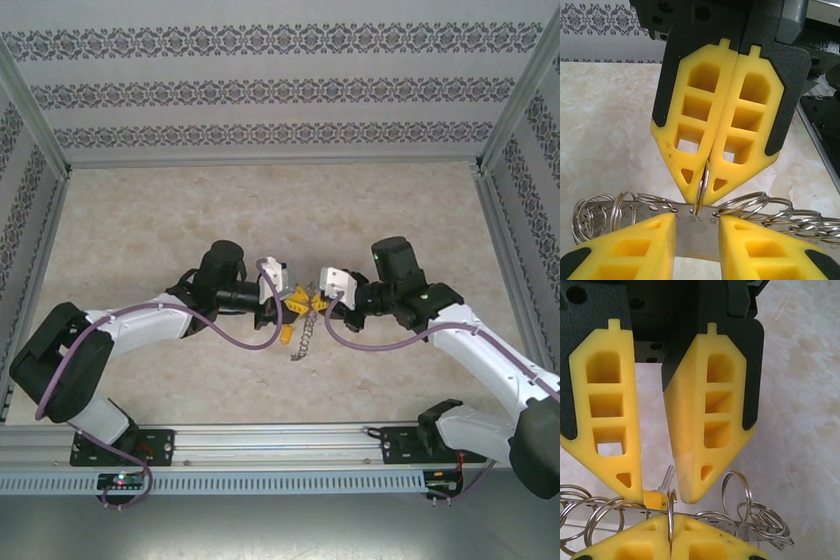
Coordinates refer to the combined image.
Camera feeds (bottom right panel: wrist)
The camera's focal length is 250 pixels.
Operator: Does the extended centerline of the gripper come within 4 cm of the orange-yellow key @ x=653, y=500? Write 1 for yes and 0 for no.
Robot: 0
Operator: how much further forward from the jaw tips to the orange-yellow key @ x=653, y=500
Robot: Roughly 125 mm ahead of the tips.
